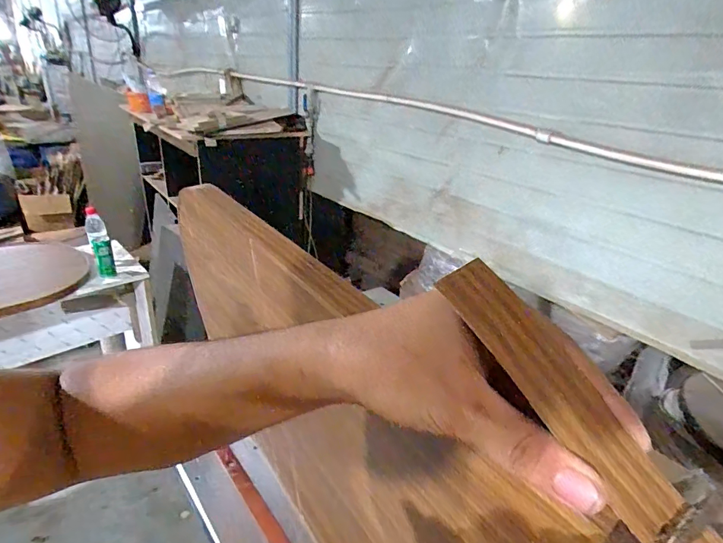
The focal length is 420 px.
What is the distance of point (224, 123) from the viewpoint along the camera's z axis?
70.31 inches

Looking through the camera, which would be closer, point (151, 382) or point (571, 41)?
point (151, 382)

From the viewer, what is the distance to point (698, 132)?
106.1 cm

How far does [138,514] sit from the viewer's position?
59.85 inches

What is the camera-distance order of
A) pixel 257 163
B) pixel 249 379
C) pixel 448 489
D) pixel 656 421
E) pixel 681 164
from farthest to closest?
pixel 257 163 → pixel 656 421 → pixel 681 164 → pixel 448 489 → pixel 249 379

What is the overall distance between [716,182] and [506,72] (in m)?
0.69

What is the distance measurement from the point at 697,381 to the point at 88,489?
227.1cm

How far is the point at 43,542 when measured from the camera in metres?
1.41

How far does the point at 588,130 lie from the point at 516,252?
0.42 meters

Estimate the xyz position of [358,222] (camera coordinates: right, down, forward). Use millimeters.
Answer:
(-16, -239, 2060)

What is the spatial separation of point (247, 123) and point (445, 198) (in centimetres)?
97.3

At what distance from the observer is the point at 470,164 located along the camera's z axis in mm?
1537

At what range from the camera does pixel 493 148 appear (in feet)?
4.64

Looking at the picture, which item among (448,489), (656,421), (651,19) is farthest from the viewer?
(656,421)

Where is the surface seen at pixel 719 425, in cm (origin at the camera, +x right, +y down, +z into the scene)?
(126.1, 54.2, 148.5)

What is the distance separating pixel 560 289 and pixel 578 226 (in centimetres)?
20.2

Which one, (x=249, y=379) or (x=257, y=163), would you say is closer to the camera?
(x=249, y=379)

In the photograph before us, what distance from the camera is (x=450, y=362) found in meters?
0.20

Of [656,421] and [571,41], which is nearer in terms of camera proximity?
[571,41]

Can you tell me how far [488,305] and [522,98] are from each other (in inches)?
56.45

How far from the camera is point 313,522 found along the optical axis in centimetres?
68.1

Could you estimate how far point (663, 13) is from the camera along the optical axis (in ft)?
3.91

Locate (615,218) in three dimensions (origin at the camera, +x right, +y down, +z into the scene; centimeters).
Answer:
(70.5, -14.7, 116.9)
